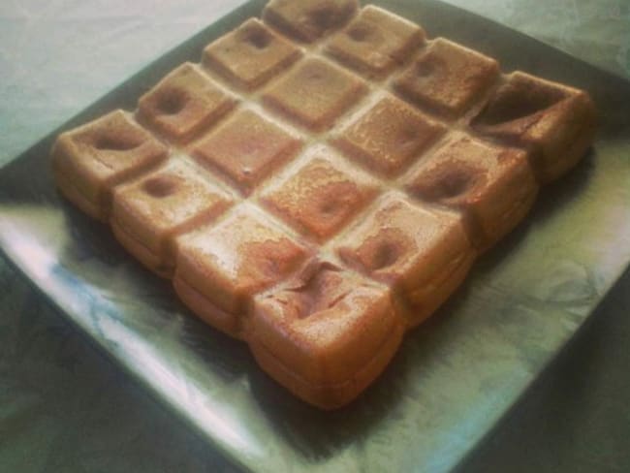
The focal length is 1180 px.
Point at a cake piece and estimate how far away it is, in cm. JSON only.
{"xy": [325, 334], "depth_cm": 37.0}
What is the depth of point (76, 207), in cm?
44.0
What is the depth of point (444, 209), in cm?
40.8
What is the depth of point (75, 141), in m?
0.437
